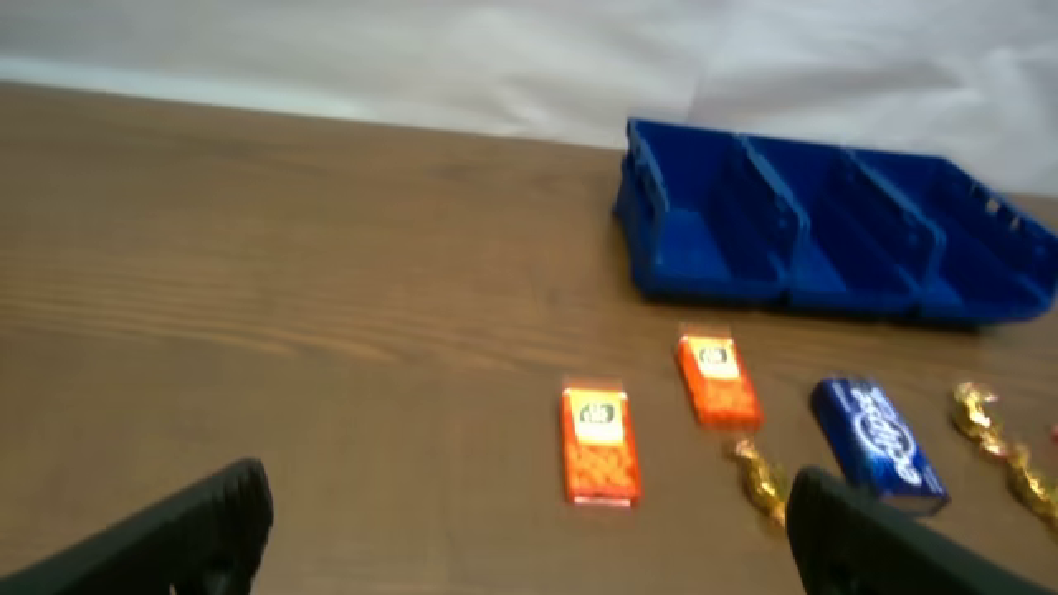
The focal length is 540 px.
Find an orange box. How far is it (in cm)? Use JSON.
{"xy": [597, 420], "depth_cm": 29.4}
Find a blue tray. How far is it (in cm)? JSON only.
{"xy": [769, 222], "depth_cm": 39.1}
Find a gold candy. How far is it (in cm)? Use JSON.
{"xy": [762, 476], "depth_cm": 28.4}
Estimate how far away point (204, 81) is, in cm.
56.9
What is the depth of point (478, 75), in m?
0.558
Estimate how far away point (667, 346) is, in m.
0.367
